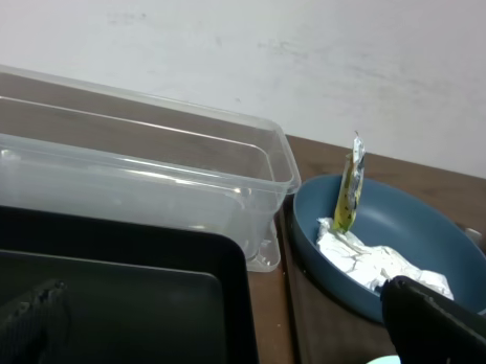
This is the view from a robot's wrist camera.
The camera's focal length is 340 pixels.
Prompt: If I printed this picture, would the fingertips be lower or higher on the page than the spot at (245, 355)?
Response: Higher

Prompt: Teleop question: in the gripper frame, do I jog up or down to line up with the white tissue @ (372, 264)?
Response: Down

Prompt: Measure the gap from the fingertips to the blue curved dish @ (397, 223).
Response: About 38.0 cm

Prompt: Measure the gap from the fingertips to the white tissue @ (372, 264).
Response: About 27.2 cm

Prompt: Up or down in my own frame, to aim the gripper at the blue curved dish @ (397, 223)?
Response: Down

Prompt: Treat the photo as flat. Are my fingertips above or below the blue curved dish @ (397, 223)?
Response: Below

